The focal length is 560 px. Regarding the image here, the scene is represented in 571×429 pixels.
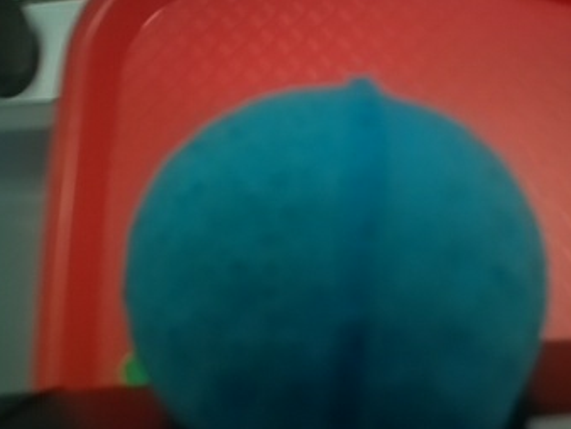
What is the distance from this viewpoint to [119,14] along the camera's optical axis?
9.07 inches

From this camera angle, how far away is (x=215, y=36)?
0.23 meters

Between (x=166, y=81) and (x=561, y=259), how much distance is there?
16.2cm

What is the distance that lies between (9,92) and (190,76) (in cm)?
8.6

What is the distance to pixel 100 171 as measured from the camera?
221 mm

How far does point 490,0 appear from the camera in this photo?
19.9 centimetres

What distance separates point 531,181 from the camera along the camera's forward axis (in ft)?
0.59

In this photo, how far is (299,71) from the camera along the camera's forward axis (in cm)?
21.2

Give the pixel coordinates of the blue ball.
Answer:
(333,350)

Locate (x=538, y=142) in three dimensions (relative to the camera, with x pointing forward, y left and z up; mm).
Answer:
(183, -86, 25)

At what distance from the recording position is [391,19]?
20.7 centimetres

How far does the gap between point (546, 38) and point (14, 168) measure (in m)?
0.22

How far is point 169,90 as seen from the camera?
22.5 cm

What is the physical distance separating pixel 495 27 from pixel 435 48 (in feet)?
0.08

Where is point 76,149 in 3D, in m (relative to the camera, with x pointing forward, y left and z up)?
(0.217, 0.078, 0.024)
